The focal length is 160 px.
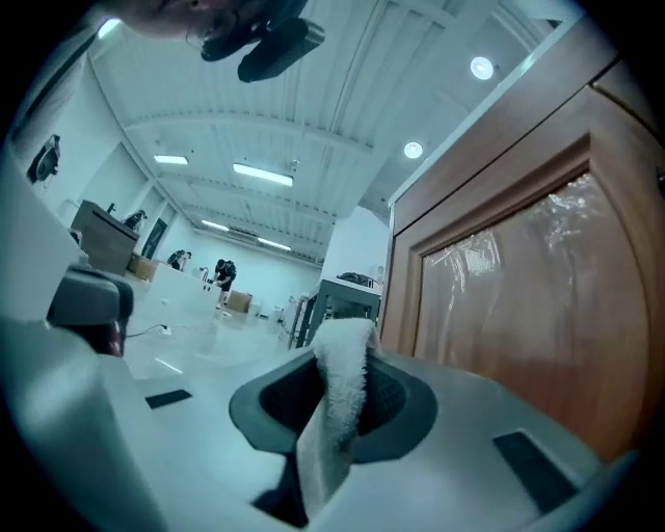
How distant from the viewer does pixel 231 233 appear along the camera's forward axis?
546.8 cm

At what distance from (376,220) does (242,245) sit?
5082 millimetres

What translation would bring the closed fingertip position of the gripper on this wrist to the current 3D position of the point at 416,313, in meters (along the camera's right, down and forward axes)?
(0.091, -0.004, 0.046)

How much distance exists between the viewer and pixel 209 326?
181.0cm

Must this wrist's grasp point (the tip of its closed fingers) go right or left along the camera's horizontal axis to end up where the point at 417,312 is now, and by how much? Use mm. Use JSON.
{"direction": "right", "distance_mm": 92}

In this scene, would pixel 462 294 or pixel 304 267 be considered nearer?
pixel 462 294

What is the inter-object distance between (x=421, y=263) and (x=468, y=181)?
0.328 feet

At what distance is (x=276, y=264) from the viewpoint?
582.2 centimetres

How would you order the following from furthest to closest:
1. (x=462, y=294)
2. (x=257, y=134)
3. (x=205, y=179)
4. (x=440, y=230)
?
(x=205, y=179), (x=257, y=134), (x=440, y=230), (x=462, y=294)

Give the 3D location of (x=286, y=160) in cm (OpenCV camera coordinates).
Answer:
(-92.6, -197.7, 251.6)

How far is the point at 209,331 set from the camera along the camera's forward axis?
158.3cm

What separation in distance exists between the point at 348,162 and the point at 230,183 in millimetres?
3048

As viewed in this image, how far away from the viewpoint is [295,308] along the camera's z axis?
106.35 inches

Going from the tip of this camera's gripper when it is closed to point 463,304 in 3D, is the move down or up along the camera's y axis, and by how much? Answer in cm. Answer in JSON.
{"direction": "up", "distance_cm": 2.3}

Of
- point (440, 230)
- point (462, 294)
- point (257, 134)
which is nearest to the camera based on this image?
point (462, 294)

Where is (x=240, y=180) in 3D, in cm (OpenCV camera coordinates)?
(-228.1, -207.5, 313.2)

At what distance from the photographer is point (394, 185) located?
565.8cm

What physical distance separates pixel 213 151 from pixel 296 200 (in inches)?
85.22

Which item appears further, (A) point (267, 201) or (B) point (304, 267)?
(B) point (304, 267)

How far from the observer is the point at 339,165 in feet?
8.100

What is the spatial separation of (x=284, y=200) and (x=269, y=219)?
1.280 m

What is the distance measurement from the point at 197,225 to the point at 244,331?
5.821 meters

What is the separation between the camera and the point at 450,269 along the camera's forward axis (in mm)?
126

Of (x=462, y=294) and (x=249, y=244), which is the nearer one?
(x=462, y=294)

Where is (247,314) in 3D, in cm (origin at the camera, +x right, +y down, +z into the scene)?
(-321.9, 171.4, 516.6)

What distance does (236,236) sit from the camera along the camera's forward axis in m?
5.502

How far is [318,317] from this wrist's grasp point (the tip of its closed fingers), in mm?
829
